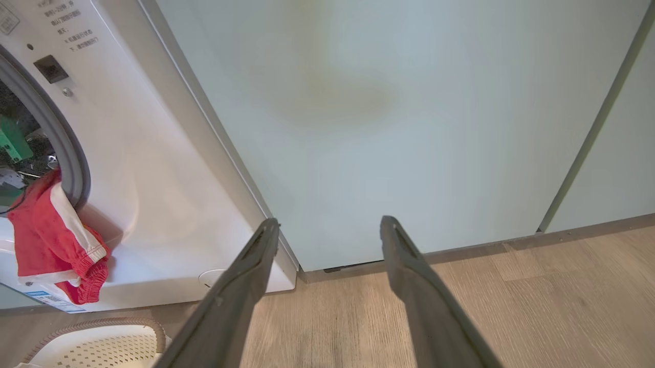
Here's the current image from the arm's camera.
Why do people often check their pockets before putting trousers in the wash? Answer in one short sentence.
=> They want to avoid washing things like tissues, coins or keys by mistake.
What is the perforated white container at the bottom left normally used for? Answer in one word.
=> Storage
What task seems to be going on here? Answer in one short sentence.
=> The gripper seems to be helping with laundry, either loading or unloading clothes.
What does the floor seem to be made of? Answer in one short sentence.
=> The floor seems to be made of wood or a wood-look material.
Find the real distance, not the image one, between the smooth pale cabinet at pixel x=409, y=128 and the washing machine at pixel x=154, y=179. In mm, please. Number only.
=> 300
